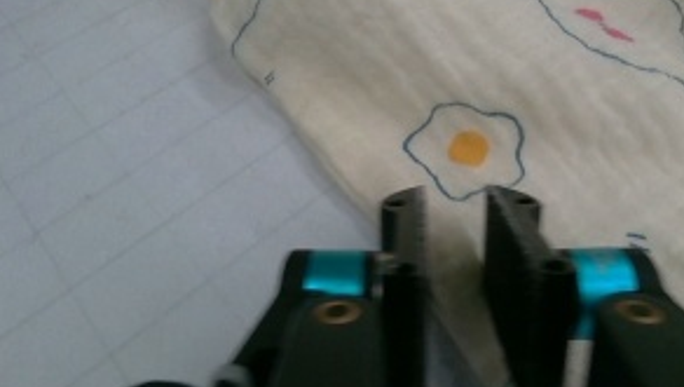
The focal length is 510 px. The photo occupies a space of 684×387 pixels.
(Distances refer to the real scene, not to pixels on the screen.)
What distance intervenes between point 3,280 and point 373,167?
0.343 ft

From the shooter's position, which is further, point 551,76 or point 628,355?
point 551,76

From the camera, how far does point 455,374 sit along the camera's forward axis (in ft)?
0.338

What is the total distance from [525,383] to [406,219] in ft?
0.114

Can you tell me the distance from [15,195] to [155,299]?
5.9cm

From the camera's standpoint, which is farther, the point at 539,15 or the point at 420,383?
the point at 539,15

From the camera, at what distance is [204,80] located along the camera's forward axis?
17.8cm

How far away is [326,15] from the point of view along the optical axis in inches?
6.31

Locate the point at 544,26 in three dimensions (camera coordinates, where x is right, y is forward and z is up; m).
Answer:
(0.064, 0.156, 0.053)

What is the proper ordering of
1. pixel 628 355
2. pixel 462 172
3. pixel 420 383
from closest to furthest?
1. pixel 628 355
2. pixel 420 383
3. pixel 462 172

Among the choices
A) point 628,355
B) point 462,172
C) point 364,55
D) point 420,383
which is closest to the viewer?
point 628,355

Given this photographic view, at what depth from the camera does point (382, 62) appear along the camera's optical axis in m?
0.152

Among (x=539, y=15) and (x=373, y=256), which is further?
(x=539, y=15)

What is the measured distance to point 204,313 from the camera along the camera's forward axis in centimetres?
13.5

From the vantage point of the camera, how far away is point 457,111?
0.465 ft

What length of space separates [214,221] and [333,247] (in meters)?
0.038

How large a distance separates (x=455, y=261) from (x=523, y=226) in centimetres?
3.4

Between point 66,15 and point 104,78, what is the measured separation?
38mm

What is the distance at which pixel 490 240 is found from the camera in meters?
0.100

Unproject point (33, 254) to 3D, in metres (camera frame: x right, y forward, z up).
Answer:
(-0.085, 0.150, -0.017)

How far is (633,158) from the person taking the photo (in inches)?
4.97

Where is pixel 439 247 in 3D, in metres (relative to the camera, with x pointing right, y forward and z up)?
(0.024, 0.122, -0.013)

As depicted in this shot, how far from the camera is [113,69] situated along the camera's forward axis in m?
0.184
